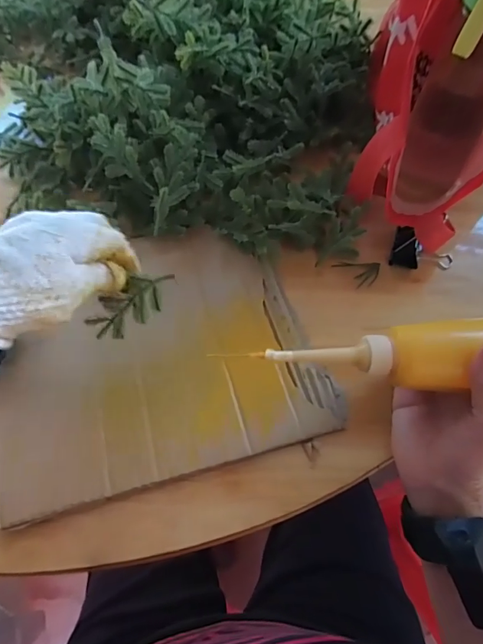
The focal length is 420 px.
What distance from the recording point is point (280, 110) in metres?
0.487

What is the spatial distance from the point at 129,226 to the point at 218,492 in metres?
0.299

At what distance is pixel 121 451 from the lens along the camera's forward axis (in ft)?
1.084

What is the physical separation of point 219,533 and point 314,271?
0.265 meters

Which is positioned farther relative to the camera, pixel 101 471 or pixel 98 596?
pixel 98 596

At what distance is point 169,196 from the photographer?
16.52 inches

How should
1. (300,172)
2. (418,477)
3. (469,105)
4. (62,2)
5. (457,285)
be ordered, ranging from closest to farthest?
(418,477), (469,105), (457,285), (300,172), (62,2)

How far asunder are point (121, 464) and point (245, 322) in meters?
0.165

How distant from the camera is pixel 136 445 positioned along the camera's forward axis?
33.3 cm

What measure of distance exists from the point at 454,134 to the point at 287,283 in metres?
0.222

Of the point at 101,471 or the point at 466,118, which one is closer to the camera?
the point at 101,471

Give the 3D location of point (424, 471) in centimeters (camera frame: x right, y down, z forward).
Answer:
(13.3, 10.8, 29.8)

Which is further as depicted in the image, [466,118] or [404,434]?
[466,118]

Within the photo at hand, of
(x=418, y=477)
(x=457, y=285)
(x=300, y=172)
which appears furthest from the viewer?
(x=300, y=172)

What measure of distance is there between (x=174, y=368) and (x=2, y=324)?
157 millimetres

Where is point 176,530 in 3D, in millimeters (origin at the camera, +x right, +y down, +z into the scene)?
(-50, 159, 313)

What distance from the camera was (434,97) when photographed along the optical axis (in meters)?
0.403

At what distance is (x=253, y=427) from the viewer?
34.2 cm

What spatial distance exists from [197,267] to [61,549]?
0.894 ft

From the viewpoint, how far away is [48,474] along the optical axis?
32.1cm

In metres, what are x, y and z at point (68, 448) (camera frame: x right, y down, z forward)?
(-0.138, 0.102, 0.331)

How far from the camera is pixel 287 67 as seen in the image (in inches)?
19.23

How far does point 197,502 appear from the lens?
0.320 m
